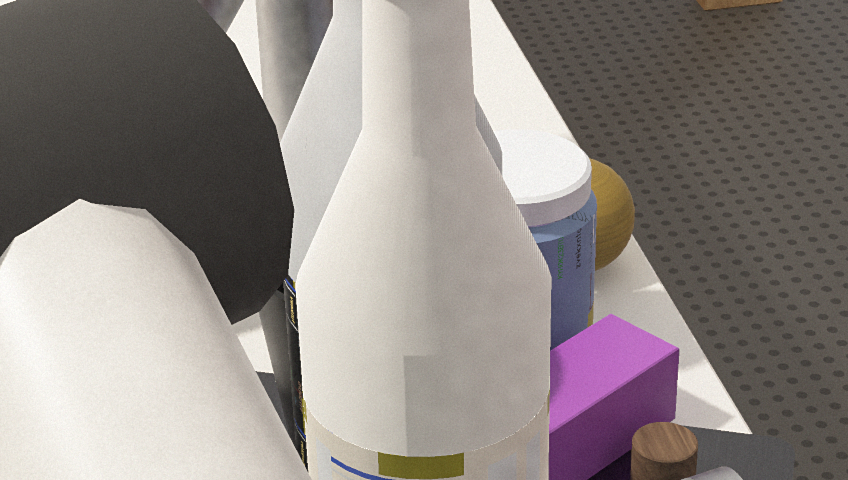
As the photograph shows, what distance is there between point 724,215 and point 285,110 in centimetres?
188.2

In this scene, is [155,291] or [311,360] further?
[311,360]

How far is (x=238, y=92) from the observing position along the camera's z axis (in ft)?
1.288

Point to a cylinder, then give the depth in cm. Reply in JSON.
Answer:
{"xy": [663, 452], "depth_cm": 72.7}

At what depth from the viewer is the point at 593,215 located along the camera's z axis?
0.779 m

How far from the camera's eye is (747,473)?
29.40 inches

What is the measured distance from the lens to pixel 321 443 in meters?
0.540

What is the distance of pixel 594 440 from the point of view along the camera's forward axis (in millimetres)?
737

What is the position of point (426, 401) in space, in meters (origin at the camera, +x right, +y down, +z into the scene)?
(0.001, 0.046, 0.511)

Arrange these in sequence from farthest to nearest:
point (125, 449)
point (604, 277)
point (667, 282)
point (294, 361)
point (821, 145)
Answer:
point (821, 145) → point (667, 282) → point (604, 277) → point (294, 361) → point (125, 449)

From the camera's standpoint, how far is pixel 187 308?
1.184ft

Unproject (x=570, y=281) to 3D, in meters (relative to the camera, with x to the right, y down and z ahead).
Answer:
(0.063, 0.018, 0.779)

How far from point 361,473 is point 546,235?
25.1 centimetres

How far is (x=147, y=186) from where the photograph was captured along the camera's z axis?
0.376 m

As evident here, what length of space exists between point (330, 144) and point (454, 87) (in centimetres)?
9.1

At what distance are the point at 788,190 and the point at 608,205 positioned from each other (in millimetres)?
1946

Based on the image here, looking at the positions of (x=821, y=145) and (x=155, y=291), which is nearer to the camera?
(x=155, y=291)

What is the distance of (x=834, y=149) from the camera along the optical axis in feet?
9.324
